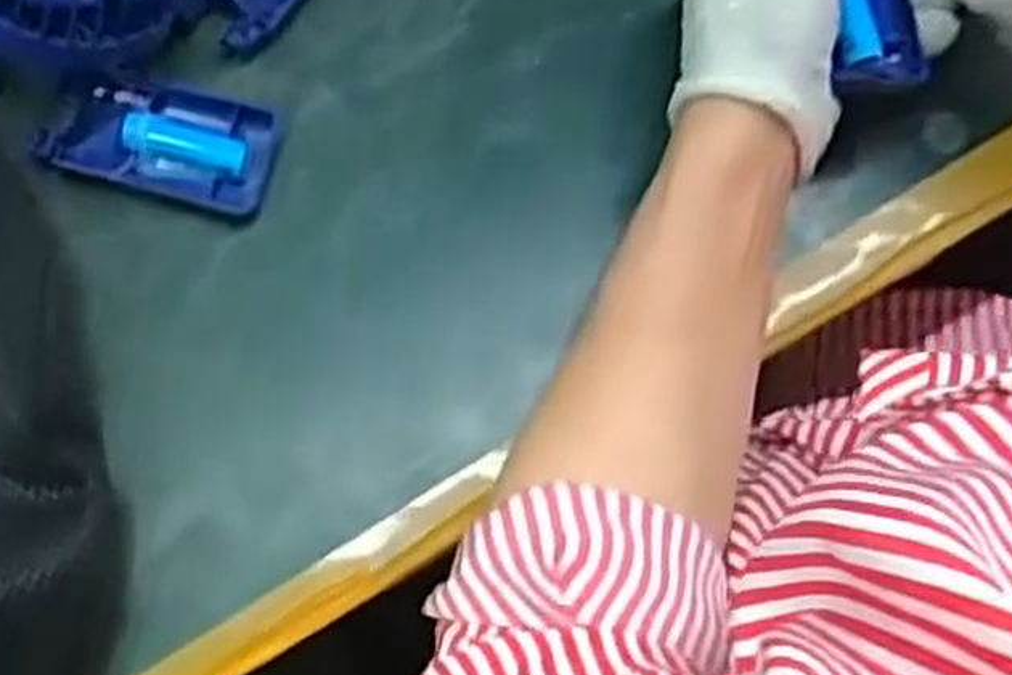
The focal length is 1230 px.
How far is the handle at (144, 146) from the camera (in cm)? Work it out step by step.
Edges: (45, 132), (266, 194)
Actual size ~ 9.0 cm
Apparent size = sqrt((266 - 45)**2 + (194 - 132)**2) = 230 px
Distance from the camera = focal length * actual size / apparent size = 1230 * 9.0 / 230 = 48.1 cm
